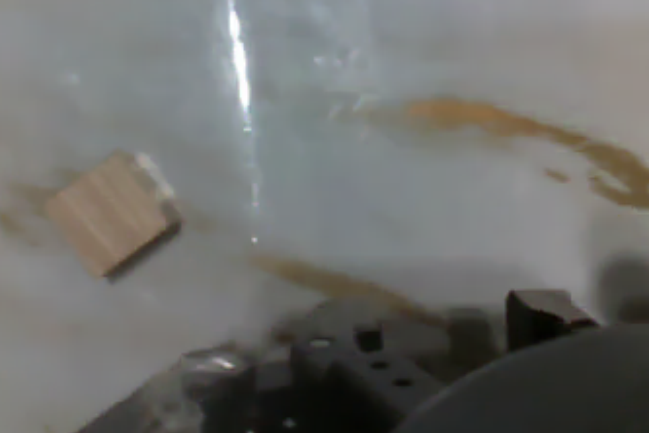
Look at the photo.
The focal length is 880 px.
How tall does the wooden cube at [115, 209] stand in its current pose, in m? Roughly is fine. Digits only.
0.03
